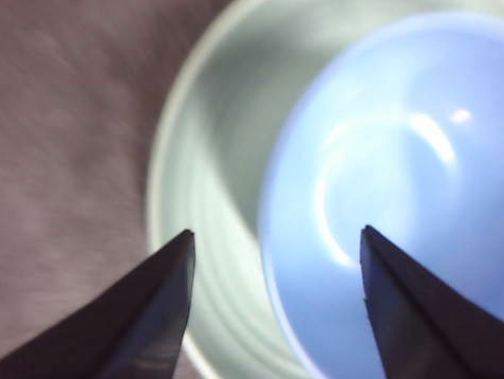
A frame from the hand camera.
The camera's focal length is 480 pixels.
**Please say whether the bowl at (442, 190) lies to the right of the robot's hand. (Y/N)**
Y

**Distance from the jaw tips to the bowl at (442, 190) along the approach axis?**
Approximately 9.8 cm

